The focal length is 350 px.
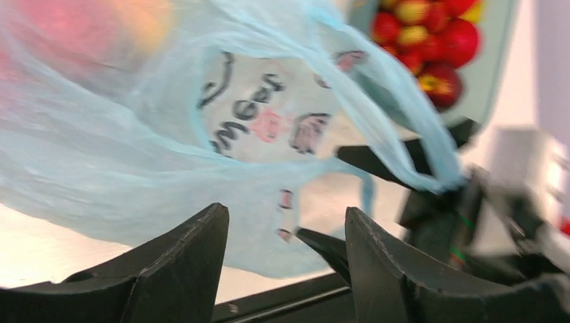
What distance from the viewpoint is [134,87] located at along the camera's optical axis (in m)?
0.35

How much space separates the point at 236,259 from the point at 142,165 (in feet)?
0.48

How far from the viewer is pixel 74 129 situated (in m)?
0.33

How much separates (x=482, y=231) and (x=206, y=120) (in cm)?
27.9

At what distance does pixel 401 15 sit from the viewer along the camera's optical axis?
409 mm

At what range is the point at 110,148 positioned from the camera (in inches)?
13.38

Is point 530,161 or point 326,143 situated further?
point 326,143

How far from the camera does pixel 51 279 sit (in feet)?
1.05

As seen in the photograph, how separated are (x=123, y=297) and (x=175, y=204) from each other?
317 millimetres

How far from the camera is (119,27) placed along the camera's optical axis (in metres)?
0.34

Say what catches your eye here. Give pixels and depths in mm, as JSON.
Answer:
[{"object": "blurred red-and-yellow fruit", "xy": [64, 33], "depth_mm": 323}]

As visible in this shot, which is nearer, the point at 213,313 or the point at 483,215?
the point at 483,215

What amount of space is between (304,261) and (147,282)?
38.1 centimetres

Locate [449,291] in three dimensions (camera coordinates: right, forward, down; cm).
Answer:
(2.9, 5.9, 2.3)

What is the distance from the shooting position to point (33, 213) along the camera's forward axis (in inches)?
12.33

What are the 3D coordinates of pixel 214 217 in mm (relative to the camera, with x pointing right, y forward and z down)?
(-26, 129, 21)

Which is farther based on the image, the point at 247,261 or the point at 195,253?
the point at 247,261

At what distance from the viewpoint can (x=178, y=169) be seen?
0.36m
